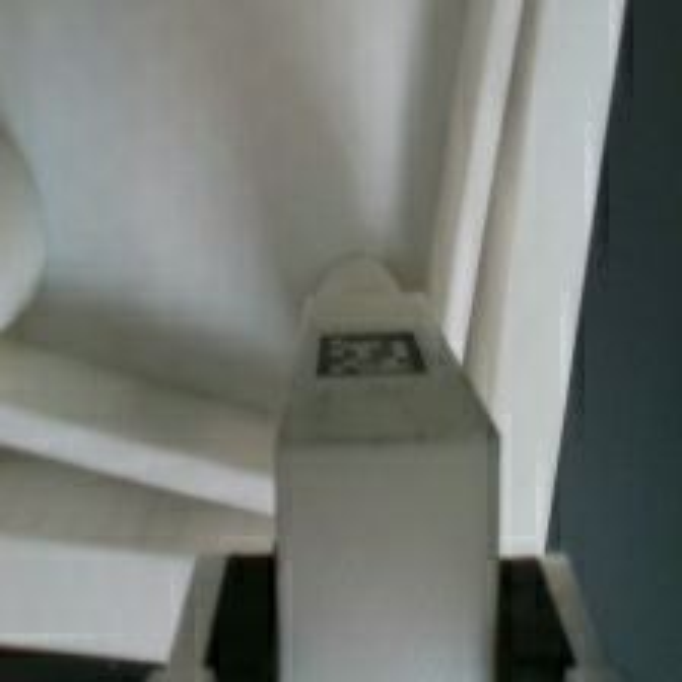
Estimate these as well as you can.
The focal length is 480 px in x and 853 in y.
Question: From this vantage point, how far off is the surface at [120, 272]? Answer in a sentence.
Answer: Along the camera's viewing axis, the surface at [120, 272] is 149 millimeters out.

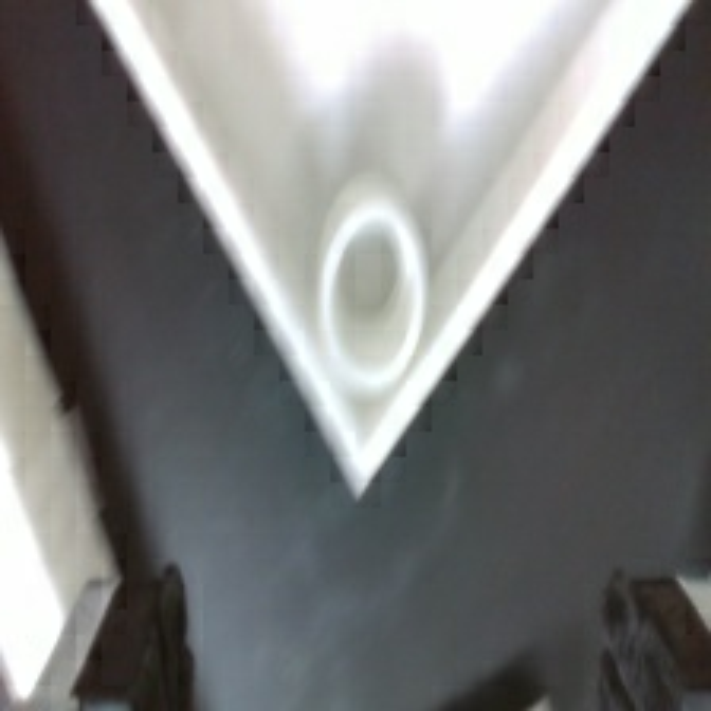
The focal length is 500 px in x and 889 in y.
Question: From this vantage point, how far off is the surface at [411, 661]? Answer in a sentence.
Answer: Along the camera's viewing axis, the surface at [411, 661] is 215 millimeters out.

